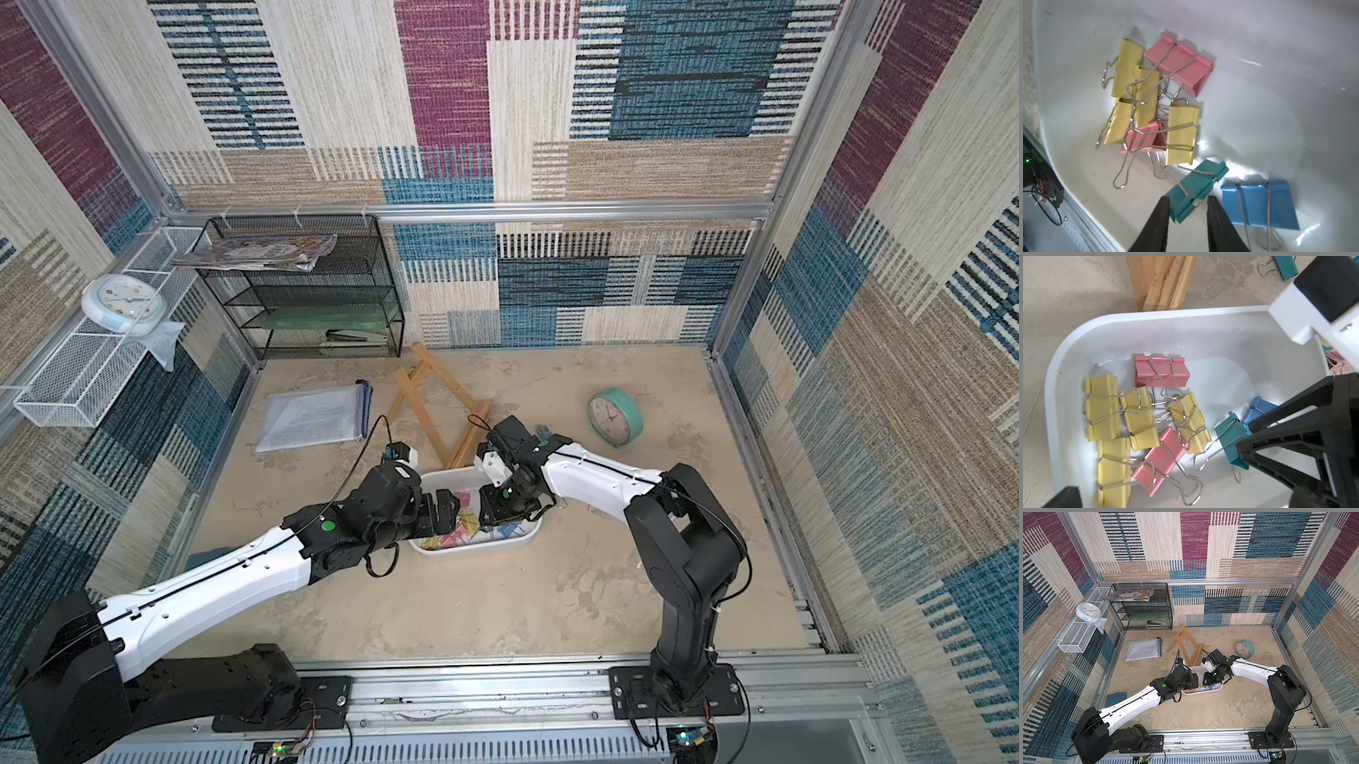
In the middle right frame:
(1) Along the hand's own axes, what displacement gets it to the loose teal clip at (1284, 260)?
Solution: right: 130 mm, then up: 80 mm, then forward: 269 mm
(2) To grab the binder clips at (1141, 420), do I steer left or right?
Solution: left
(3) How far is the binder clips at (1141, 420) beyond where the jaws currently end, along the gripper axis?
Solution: 95 mm
